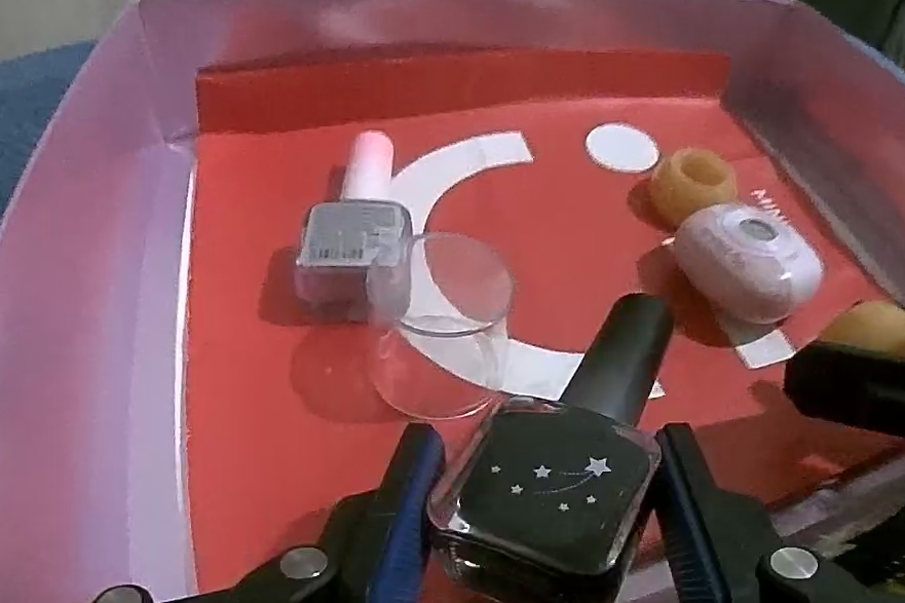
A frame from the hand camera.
To push the black square bottle located at column 540, row 506 away from the pink cap located at column 370, row 168, should I put my hand on the right or left side of the black square bottle located at column 540, row 506, as seen from the camera?
Answer: Left.
If a horizontal line swept up the image from its bottom edge, which would it touch first, the black square bottle located at column 540, row 506 or the pink cap located at column 370, row 168?
Answer: The black square bottle.
Suppose a depth sensor read the pink cap located at column 370, row 168 as exactly as far away as the black square bottle located at column 540, row 506, and the reading for the black square bottle located at column 540, row 506 was accurate. Was the reading for the pink cap located at column 370, row 168 too low or too high?
Answer: Too low.
Comparing closeness to the camera, which of these claims is accurate: the pink cap located at column 370, row 168 is nearer or the black square bottle located at column 540, row 506 is nearer?
Answer: The black square bottle is nearer.
